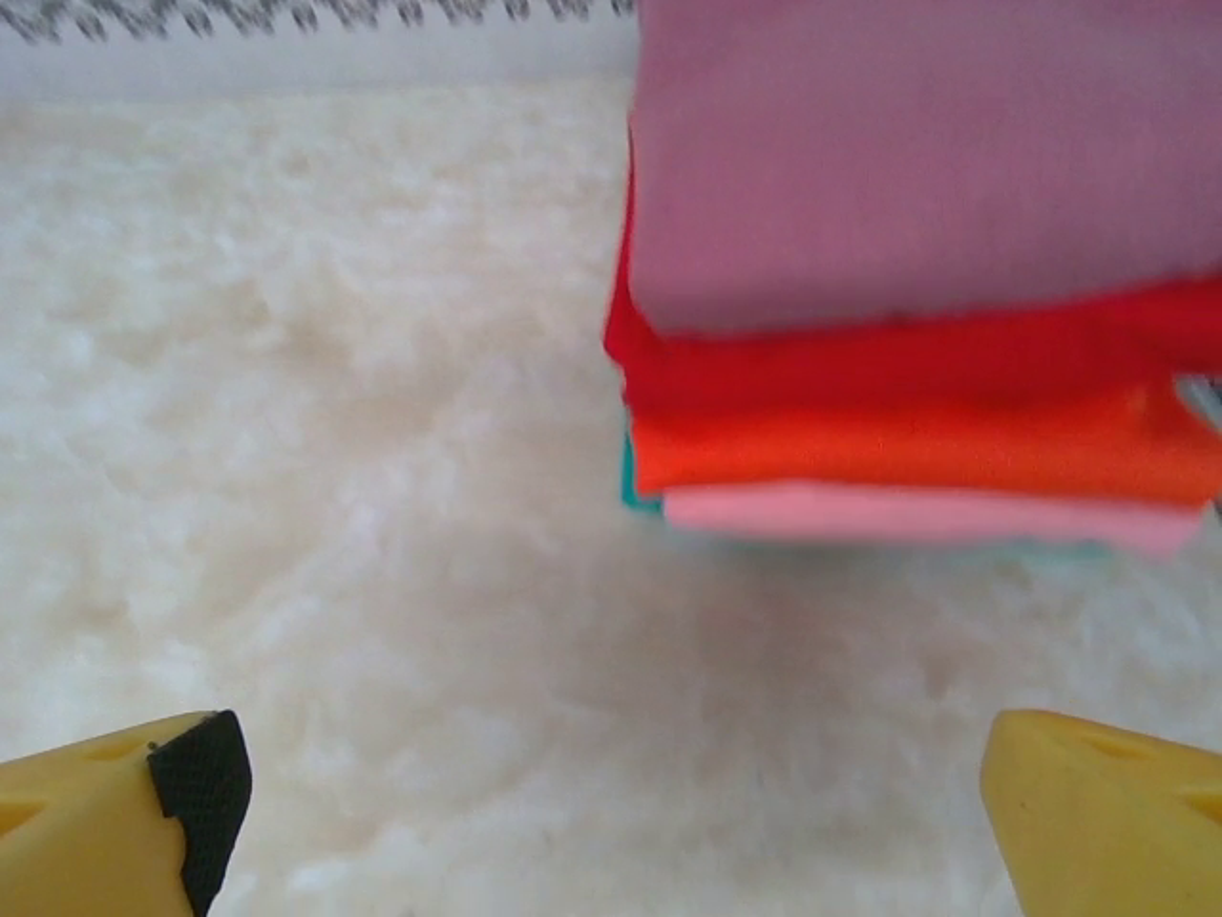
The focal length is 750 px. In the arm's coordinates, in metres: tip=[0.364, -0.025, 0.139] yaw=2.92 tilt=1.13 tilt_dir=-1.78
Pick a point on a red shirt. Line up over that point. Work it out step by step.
Red shirt: pixel (898, 363)
Where the gripper would land: (631, 911)
Gap right in the picture ≈ 0.075 m
Gap up in the picture ≈ 0.114 m
Picture right, in the arm's axes = (cos(yaw), sin(yaw)) = (cos(2.92), sin(2.92)) = (-0.976, 0.220)
Picture up, in the arm's axes = (-sin(yaw), cos(yaw)) = (-0.220, -0.976)
Move = gap right · picture right + gap up · picture up = 0.075 · (-0.976, 0.220) + 0.114 · (-0.220, -0.976) = (-0.098, -0.095) m
New position = tip + move = (0.364, -0.025) + (-0.098, -0.095) = (0.266, -0.120) m
Distance to move = √((-0.098)² + (-0.095)²) = 0.136 m
Lined up before the move (within 0.02 m)? 0.136 ≥ 0.02, so no
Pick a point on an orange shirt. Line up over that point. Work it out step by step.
Orange shirt: pixel (917, 451)
Where the gripper would land: (631, 911)
Gap right in the picture ≈ 0.082 m
Gap up in the picture ≈ 0.099 m
Picture right, in the arm's axes = (cos(yaw), sin(yaw)) = (cos(2.92), sin(2.92)) = (-0.976, 0.220)
Picture up, in the arm's axes = (-sin(yaw), cos(yaw)) = (-0.220, -0.976)
Move = gap right · picture right + gap up · picture up = 0.082 · (-0.976, 0.220) + 0.099 · (-0.220, -0.976) = (-0.102, -0.079) m
New position = tip + move = (0.364, -0.025) + (-0.102, -0.079) = (0.262, -0.104) m
Distance to move = √((-0.102)² + (-0.079)²) = 0.129 m
Lined up before the move (within 0.02 m)? 0.129 ≥ 0.02, so no
